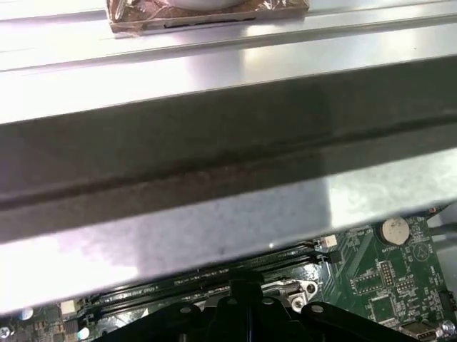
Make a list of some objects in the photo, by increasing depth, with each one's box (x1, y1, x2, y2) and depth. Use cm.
green circuit board: [321, 217, 455, 328], 19.1 cm
silver metal rail: [0, 0, 457, 313], 20.5 cm

